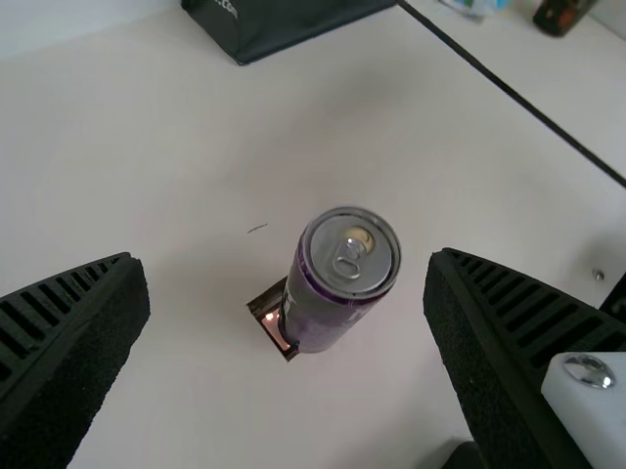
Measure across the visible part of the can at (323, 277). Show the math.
True size ≈ 5.4 cm
Endpoints: (296, 248), (361, 317)
Apparent size = √((361 − 296)² + (317 − 248)²) = 95 px
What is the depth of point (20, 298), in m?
0.088
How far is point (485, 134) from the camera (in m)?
0.471
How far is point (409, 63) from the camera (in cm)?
51.0
